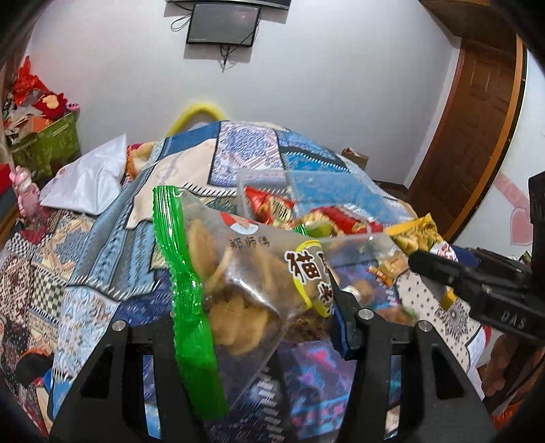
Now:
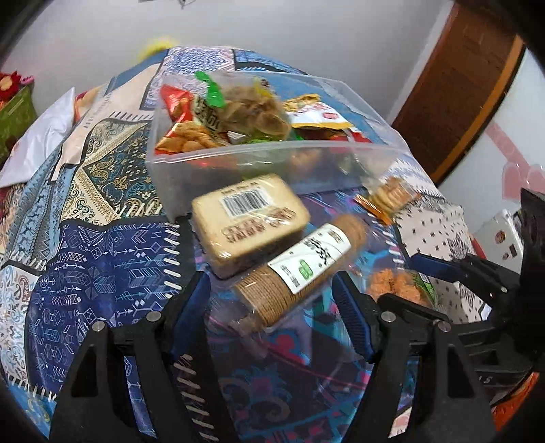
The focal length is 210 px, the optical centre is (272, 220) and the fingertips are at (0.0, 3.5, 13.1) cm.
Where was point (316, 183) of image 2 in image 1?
[344, 259]
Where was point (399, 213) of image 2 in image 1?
[399, 277]
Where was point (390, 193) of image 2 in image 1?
[393, 263]
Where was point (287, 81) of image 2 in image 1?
[326, 179]
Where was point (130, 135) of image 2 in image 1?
[202, 207]
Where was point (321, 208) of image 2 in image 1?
[346, 275]
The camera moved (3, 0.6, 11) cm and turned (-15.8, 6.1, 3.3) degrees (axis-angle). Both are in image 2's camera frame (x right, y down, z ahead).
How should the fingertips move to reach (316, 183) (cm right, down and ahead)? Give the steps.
In image 1: (344, 259)
Lens distortion: too large to triangulate
Estimated depth ≈ 20.2 cm
Right of the camera = (x − centre x) × depth / focal length = (316 − 272) × 20.2 / 210 = 4.2 cm
Down from the camera = (y − centre y) × depth / focal length = (183 − 220) × 20.2 / 210 = -3.6 cm
From the fingertips = (right, down, depth) − fingertips = (4.2, -3.6, 20.2) − (0.0, 3.5, 13.1) = (4.2, -7.1, 7.1) cm
Is that point where the fingertips would close? no
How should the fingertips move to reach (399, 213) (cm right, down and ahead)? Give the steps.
In image 1: (399, 277)
Lens distortion: too large to triangulate
Estimated depth ≈ 21.9 cm
Right of the camera ≈ 15.1 cm
Down from the camera ≈ -0.8 cm
From the fingertips = (right, down, depth) − fingertips = (15.1, -0.8, 21.9) − (0.0, 3.5, 13.1) = (15.1, -4.3, 8.8) cm
Is that point where the fingertips would close? no
